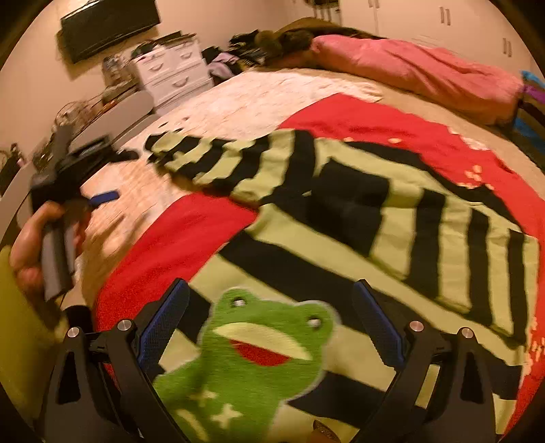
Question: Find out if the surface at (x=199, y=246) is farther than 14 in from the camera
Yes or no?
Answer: No.

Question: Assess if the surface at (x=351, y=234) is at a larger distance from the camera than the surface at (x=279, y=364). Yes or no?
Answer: Yes.

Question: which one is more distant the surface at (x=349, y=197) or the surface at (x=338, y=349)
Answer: surface at (x=349, y=197)

